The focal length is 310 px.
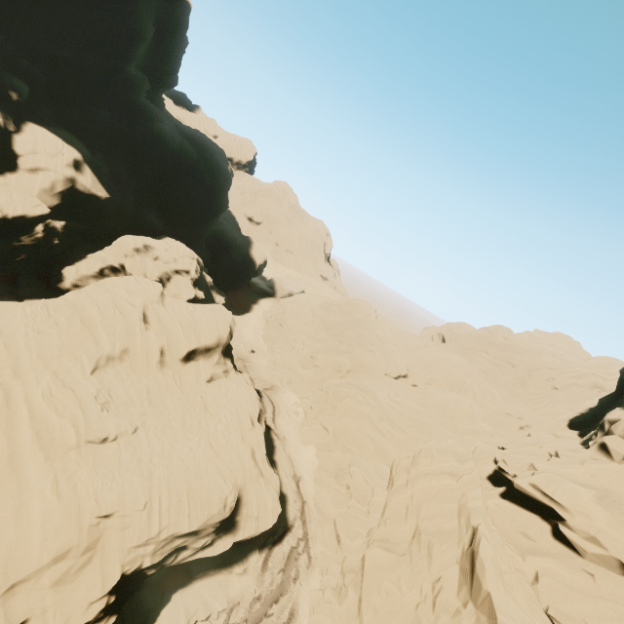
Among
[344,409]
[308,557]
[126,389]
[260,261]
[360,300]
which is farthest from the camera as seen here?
[260,261]

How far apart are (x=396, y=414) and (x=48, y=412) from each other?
31.9m

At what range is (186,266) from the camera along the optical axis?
46.9 metres

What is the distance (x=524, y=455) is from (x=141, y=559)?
20504mm

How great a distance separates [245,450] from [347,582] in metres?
11.4

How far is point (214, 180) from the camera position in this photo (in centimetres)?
6006

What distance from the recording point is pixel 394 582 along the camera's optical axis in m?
13.8

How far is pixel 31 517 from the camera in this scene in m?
14.2

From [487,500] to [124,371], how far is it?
23458mm

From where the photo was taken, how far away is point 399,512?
16156 mm

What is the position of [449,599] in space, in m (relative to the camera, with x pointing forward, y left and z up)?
(11.73, -5.19, -10.79)

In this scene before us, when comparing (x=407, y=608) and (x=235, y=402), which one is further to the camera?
(x=235, y=402)

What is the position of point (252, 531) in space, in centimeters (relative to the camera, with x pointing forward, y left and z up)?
(2230, 429, -1571)

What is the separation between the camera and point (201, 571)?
71.0 feet

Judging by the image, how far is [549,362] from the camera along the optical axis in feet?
142

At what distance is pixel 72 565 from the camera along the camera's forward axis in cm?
1463

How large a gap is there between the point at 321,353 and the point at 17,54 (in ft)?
171

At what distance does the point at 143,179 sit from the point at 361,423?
5010cm

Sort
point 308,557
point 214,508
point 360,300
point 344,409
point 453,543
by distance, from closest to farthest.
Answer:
1. point 453,543
2. point 214,508
3. point 308,557
4. point 344,409
5. point 360,300

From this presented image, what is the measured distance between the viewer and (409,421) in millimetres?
35906

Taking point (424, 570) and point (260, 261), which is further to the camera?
point (260, 261)

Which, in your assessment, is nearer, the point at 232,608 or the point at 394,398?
the point at 232,608

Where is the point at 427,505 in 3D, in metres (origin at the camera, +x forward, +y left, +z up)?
(14.95, -5.54, -9.28)
